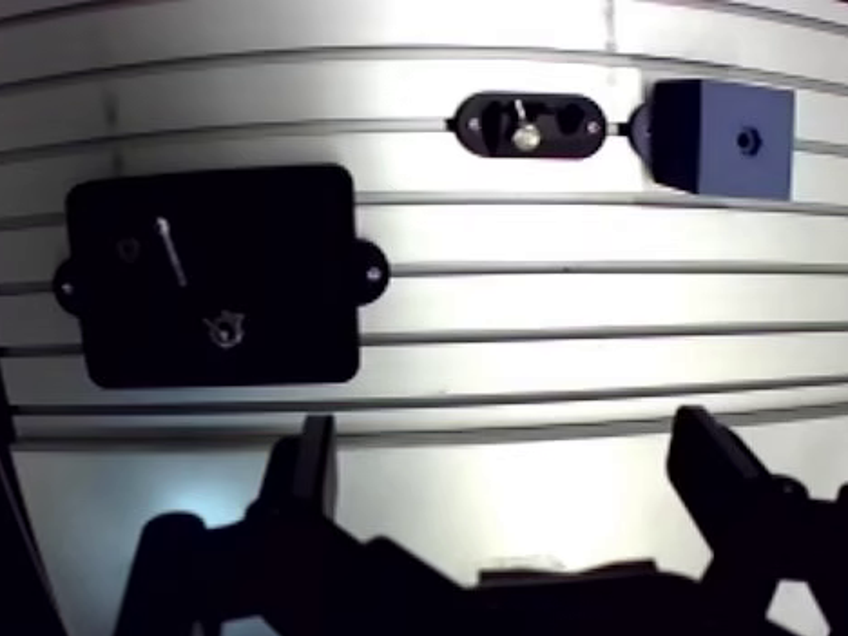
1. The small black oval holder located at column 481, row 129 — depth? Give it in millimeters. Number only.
437
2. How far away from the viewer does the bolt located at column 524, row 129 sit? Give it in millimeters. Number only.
435
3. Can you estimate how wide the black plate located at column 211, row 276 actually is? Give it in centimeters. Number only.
15.2
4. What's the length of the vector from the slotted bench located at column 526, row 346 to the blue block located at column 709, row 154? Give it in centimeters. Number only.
19.2
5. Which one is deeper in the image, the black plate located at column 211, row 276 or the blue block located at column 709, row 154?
black plate
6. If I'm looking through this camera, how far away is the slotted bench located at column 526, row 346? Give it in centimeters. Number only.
50.2
